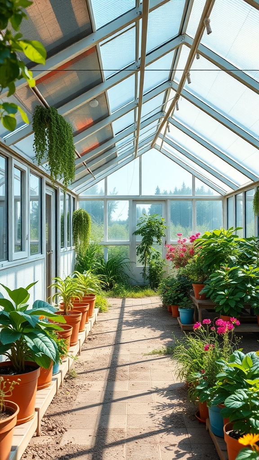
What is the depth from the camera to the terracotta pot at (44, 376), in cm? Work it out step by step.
Edges: (52, 362), (37, 390)
Real size across the view ≈ 25.3 cm
Apparent size = √((52 - 37)² + (390 - 362)²) = 32 px
Focal length ≈ 370 px
Distance from the camera = focal length · real size / apparent size = 370 · 25.3 / 32 = 292.5 cm
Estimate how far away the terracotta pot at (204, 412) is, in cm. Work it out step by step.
Edges: (202, 402), (204, 421)
Real size across the view ≈ 14.3 cm
Apparent size = √((204 - 202)² + (421 - 402)²) = 19 px
Distance from the camera = focal length · real size / apparent size = 370 · 14.3 / 19 = 278.5 cm
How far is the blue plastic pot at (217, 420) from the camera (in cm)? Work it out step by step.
Edges: (215, 406), (217, 436)
Real size across the view ≈ 20.6 cm
Apparent size = √((217 - 215)² + (436 - 406)²) = 30 px
Distance from the camera = focal length · real size / apparent size = 370 · 20.6 / 30 = 254.1 cm
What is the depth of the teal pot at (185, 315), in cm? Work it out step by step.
Edges: (186, 308), (186, 324)
Real size across the view ≈ 25.2 cm
Apparent size = 324 - 308 = 16 px
Distance from the camera = focal length · real size / apparent size = 370 · 25.2 / 16 = 582.8 cm
